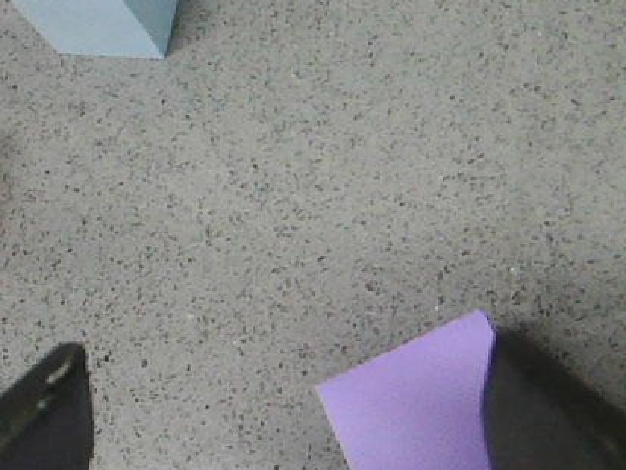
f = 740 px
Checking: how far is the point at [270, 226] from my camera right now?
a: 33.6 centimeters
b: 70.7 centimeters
a
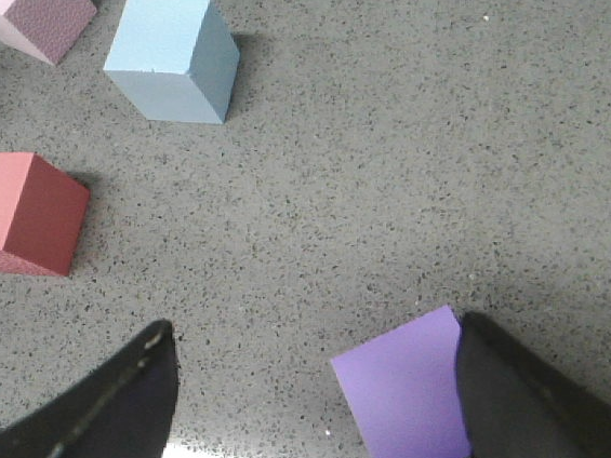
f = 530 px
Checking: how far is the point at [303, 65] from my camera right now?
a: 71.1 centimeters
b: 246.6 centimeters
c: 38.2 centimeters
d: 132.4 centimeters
c
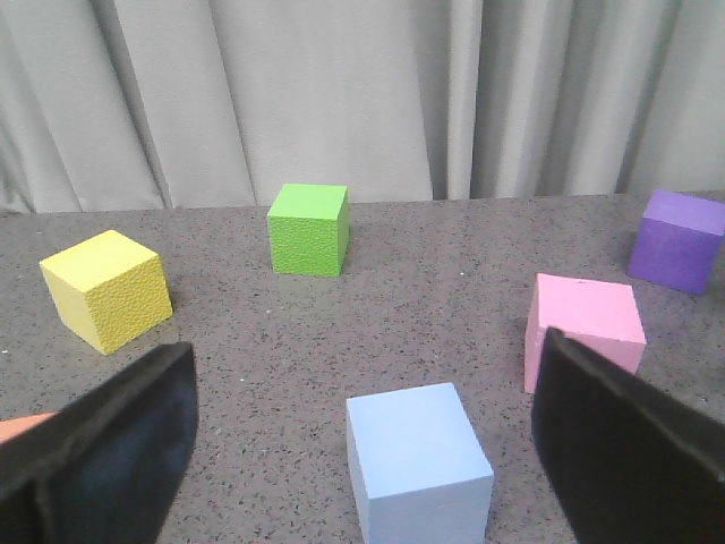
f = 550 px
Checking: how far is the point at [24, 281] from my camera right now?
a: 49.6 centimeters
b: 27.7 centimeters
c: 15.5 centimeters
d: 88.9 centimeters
a
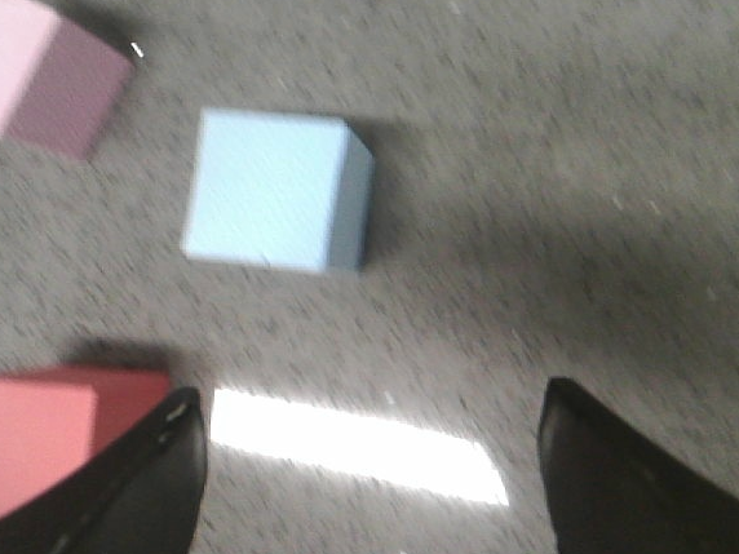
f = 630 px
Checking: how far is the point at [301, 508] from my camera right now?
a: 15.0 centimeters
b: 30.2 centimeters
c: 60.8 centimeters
b
